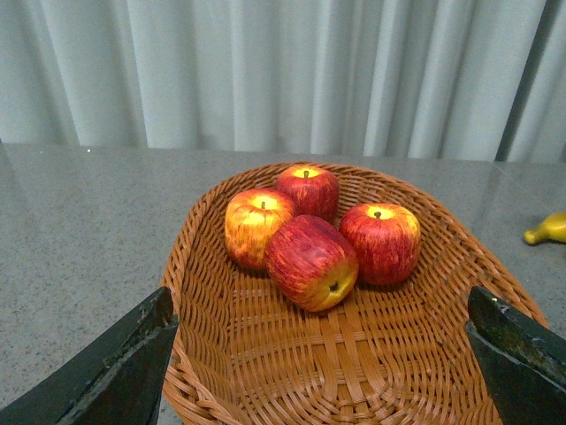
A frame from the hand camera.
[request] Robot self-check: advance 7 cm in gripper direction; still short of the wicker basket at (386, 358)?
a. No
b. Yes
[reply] b.
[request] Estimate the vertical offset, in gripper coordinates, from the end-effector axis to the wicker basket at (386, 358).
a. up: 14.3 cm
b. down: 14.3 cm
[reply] b.
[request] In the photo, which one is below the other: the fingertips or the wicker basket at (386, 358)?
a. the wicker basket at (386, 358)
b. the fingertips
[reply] a.
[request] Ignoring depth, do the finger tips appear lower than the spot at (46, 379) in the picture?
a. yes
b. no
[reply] b.
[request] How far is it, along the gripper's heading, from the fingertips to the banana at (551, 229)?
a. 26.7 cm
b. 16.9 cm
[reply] a.
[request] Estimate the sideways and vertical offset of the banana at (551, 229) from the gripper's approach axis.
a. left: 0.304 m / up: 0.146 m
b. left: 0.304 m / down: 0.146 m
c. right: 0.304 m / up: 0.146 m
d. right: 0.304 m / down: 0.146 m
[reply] d.
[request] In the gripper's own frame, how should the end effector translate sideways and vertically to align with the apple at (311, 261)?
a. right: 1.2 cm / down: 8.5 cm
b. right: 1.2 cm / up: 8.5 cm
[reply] a.
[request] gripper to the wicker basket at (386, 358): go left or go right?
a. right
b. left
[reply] a.
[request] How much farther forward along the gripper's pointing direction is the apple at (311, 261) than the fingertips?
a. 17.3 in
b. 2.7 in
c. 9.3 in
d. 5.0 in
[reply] d.
